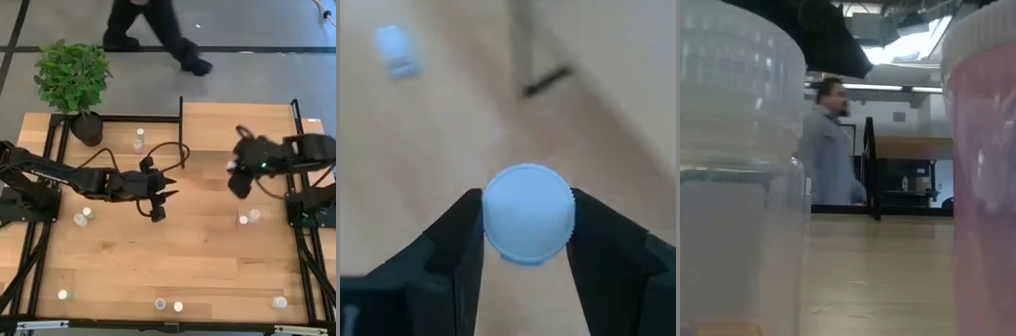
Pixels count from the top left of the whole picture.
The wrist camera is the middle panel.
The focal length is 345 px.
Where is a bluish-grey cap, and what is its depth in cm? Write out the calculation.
Position in the image: (527, 212)
Edges: (528, 163), (528, 265)
Apparent size = 265 − 163 = 102 px
Physical size ≈ 2.7 cm
Distance from the camera = focal length × physical size / apparent size = 345 × 2.7 / 102 = 9.1 cm
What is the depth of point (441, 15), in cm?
44.5
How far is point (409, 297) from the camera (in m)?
0.04
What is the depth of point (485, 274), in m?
0.34
